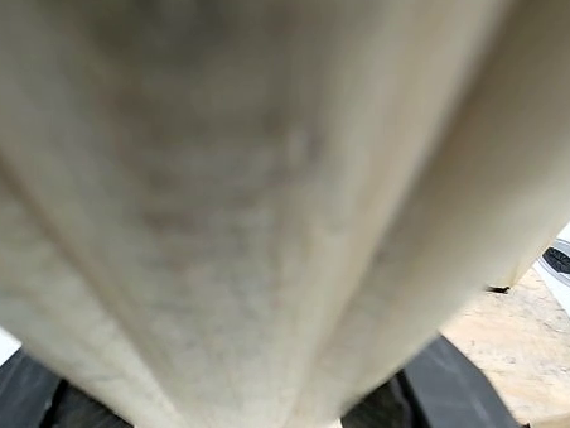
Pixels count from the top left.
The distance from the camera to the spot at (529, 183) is 4.5 centimeters.
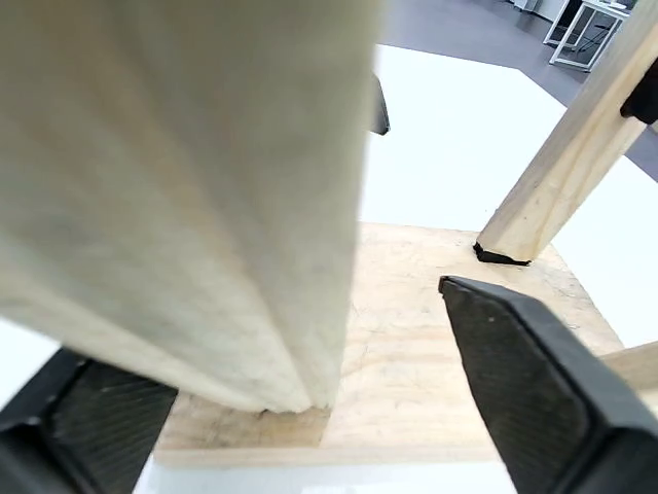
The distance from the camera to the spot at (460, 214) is 27.6 centimeters.
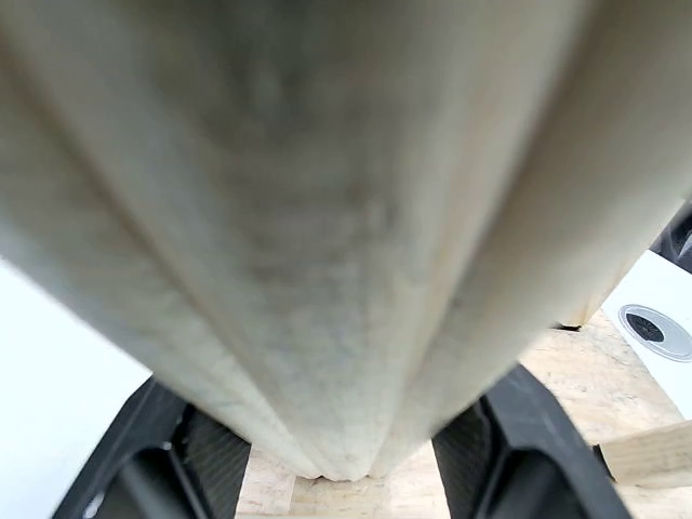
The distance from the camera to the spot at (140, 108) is 3.5 centimeters.
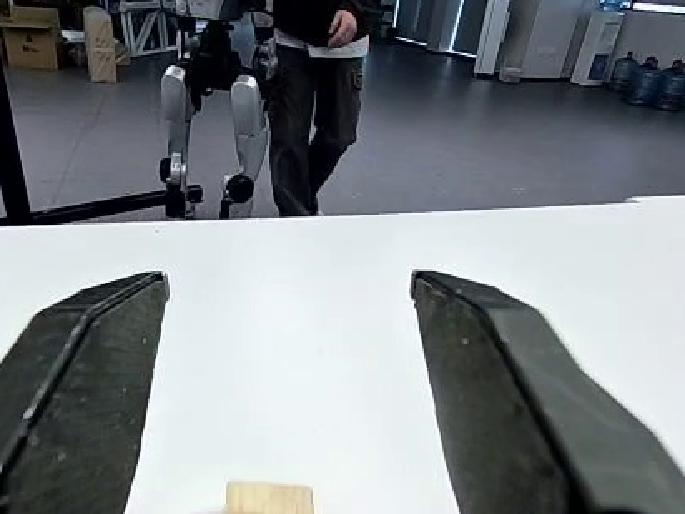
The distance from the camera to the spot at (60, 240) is 40.2 centimeters.
